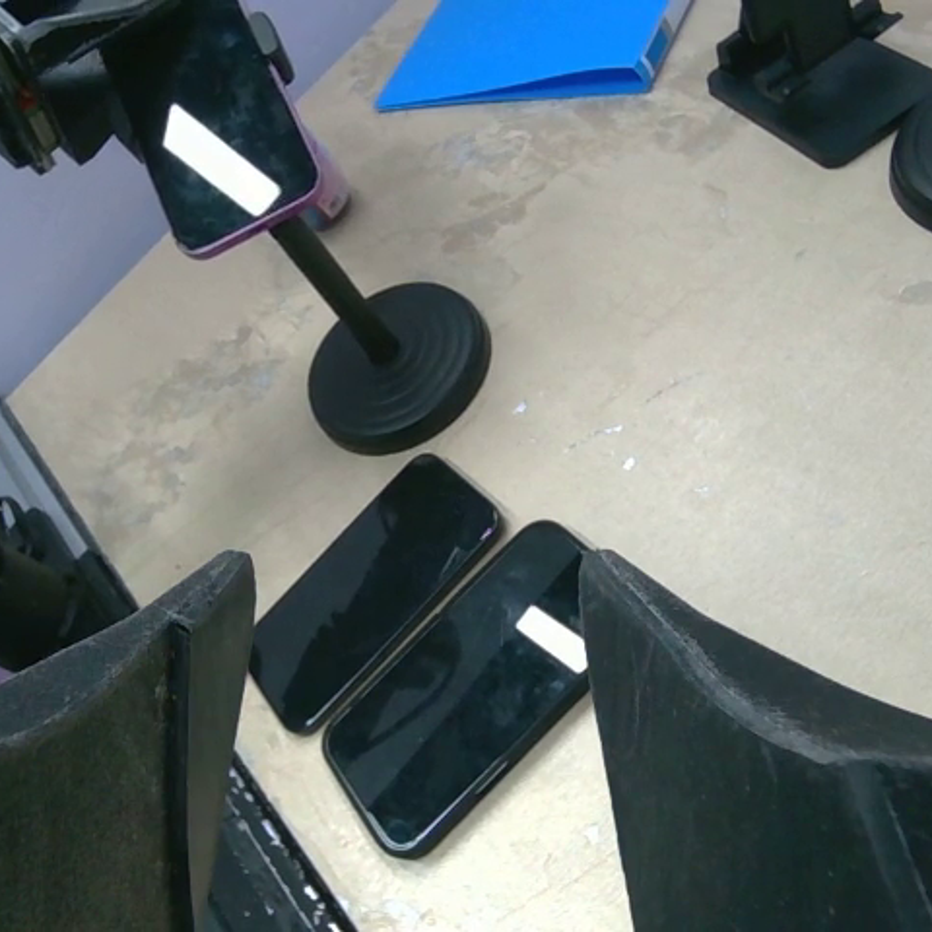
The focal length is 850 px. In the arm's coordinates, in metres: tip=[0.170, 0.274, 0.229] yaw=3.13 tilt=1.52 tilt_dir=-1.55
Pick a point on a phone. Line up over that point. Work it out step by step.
Phone: at (218, 136)
Where the gripper would land: (688, 827)
Offset right in the image ≈ -0.119 m
Offset up in the image ≈ 0.263 m
Image right, in the arm's axes = (cos(yaw), sin(yaw)) = (cos(3.13), sin(3.13)) = (-1.000, 0.012)
Image up, in the arm's axes = (-sin(yaw), cos(yaw)) = (-0.012, -1.000)
Move = offset right × image right + offset up × image up = -0.119 × (-1.000, 0.012) + 0.263 × (-0.012, -1.000) = (0.116, -0.264) m
Target = tip + move = (0.170, 0.274) + (0.116, -0.264) = (0.286, 0.010) m
Length of the move = √(0.116² + (-0.264)²) = 0.288 m
Lined up to begin with (within 0.02 m)? 0.288 ≥ 0.02, so no
